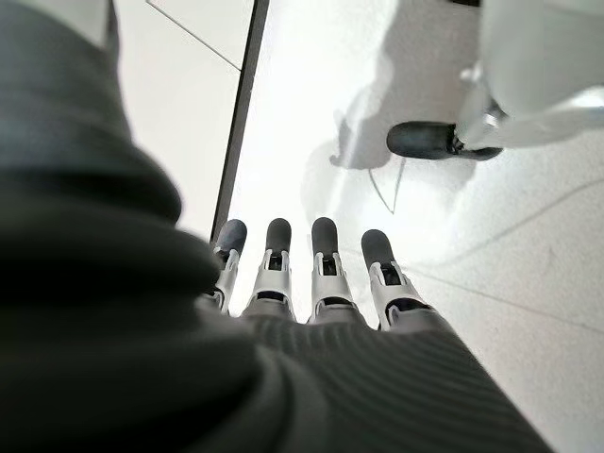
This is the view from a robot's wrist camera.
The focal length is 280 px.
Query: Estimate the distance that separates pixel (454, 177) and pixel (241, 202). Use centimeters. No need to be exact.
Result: Roughly 40 cm.
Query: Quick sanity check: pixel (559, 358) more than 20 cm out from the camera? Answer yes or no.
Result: Yes.
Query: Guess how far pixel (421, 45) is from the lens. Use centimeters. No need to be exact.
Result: Close to 46 cm.
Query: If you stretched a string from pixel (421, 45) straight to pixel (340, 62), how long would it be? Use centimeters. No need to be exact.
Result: It's about 13 cm.
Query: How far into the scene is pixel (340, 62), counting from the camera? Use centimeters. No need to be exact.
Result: Looks like 51 cm.
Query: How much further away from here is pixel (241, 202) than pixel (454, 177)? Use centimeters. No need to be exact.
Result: Just about 15 cm.
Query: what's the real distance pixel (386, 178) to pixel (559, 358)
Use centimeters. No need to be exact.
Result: approx 40 cm
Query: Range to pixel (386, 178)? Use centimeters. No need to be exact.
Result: Roughly 51 cm.
